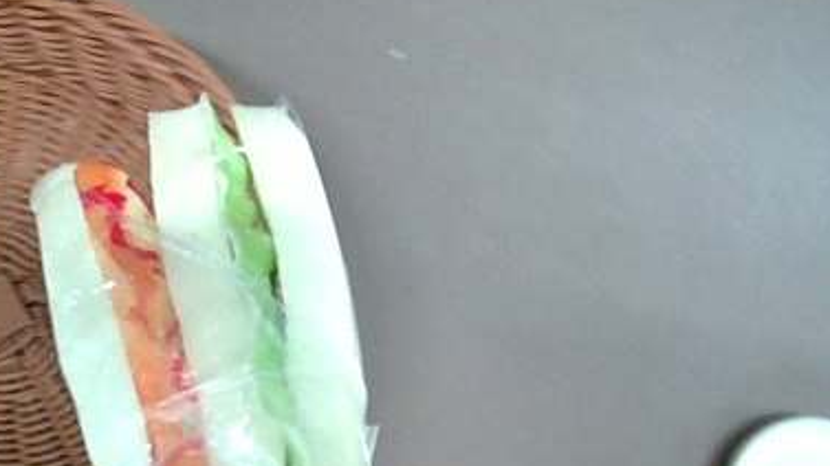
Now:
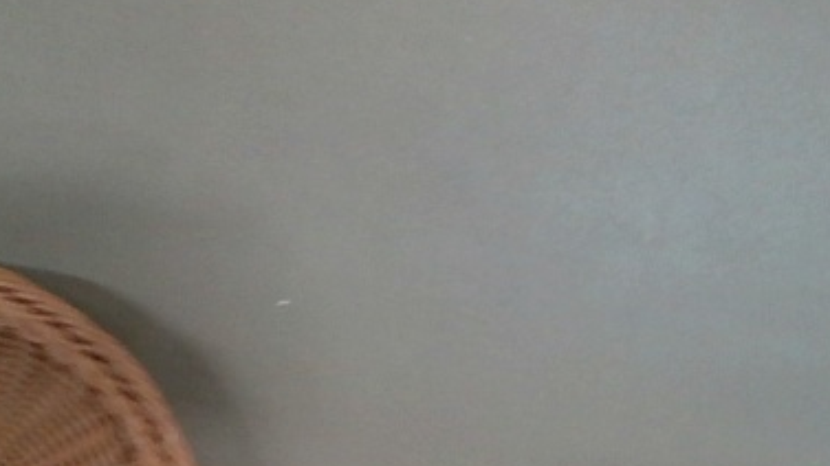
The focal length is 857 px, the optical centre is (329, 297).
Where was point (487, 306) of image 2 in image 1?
[640, 55]
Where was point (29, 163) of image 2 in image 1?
out of view
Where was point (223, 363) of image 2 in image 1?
[326, 129]
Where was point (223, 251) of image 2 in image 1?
out of view
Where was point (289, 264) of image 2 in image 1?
[403, 8]
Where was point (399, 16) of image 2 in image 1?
out of view
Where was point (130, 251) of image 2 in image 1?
out of view
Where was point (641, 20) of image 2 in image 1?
out of view
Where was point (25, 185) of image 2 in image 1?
out of view
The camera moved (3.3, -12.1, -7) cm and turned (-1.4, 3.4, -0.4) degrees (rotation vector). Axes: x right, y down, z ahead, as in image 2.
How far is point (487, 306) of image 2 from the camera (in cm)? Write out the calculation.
In image 1: (640, 55)
Lens distortion: small
Corrected for the turn = (640, 55) rotated by (1.4, -3.4, 0.4) degrees = (587, 39)
Shift in y = 39 - 306 = -267 px
Pixels from centre = 39 - 297 = -258 px
Depth = (focal length · move down - pixels from centre · move ahead) / shift = (857 · (-12.1) - (-258) · (-7)) / (-267) = (-10369.7 - 1806) / (-267) = -12175.7 / (-267) = 45.6 cm
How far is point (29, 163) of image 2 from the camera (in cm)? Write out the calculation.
In image 1: out of view, so can't triangulate
Depth ≈ 44.1 cm
